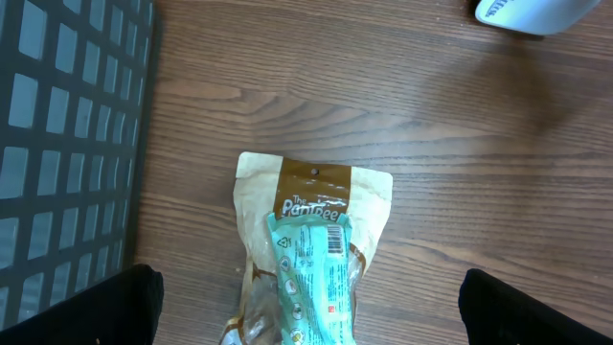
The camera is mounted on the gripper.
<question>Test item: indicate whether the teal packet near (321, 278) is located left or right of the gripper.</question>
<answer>right</answer>
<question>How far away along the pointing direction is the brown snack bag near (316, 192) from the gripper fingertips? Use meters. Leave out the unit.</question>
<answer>0.184</answer>
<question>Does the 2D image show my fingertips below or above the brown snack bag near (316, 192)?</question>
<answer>below</answer>
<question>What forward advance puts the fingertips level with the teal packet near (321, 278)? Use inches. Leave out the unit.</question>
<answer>5.0</answer>
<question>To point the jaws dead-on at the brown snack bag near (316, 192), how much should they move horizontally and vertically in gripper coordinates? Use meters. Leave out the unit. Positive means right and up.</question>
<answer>0.009, -0.073</answer>
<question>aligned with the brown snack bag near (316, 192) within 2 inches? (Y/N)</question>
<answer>N</answer>
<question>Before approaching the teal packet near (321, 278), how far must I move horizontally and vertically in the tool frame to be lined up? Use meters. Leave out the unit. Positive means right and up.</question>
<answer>0.012, -0.125</answer>
